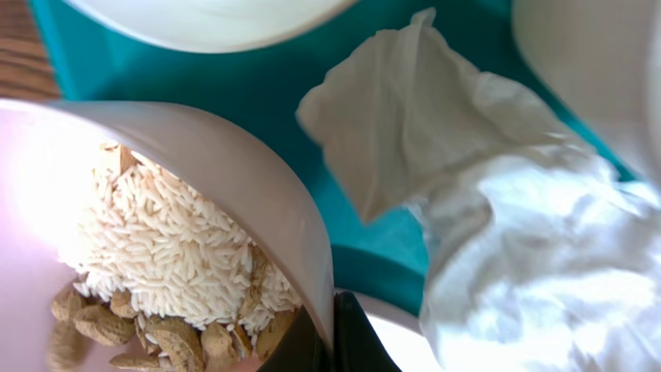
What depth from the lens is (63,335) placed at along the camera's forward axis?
0.351ft

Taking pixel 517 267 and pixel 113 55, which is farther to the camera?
pixel 113 55

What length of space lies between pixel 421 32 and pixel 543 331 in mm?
89

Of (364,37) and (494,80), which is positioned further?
(364,37)

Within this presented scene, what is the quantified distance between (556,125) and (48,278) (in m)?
0.16

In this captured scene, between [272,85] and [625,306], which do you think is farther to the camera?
[272,85]

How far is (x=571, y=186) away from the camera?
0.08 meters

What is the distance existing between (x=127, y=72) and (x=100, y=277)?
0.277ft

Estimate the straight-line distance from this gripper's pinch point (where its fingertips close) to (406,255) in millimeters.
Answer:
71

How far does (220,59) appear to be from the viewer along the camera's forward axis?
13.0cm

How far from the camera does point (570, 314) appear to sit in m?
0.09

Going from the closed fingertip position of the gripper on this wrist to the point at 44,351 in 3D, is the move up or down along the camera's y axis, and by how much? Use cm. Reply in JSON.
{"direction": "down", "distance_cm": 2.0}

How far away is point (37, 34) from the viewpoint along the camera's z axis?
14.2cm

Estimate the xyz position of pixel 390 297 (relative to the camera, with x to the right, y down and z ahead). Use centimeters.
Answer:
(3.0, 5.6, 17.0)

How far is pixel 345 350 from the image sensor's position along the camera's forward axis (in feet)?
0.20

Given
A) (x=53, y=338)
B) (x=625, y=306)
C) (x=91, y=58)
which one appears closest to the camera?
(x=625, y=306)

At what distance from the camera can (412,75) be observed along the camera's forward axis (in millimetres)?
82

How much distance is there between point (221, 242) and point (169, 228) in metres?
0.02

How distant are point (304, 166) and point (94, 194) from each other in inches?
2.97

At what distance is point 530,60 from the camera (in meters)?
0.10

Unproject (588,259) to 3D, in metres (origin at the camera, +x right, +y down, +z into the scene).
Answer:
(0.068, 0.019, 0.088)

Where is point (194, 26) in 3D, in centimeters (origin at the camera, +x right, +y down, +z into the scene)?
(-3.5, -4.1, 8.5)

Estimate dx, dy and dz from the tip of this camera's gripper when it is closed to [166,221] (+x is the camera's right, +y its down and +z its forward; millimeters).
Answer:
(-48, -23, 5)

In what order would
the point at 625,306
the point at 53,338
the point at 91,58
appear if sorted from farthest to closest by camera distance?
the point at 91,58, the point at 53,338, the point at 625,306

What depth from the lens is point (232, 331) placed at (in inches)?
4.30

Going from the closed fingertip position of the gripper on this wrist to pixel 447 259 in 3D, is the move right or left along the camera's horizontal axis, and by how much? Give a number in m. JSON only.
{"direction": "right", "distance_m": 0.036}

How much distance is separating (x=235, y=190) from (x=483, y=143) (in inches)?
2.49
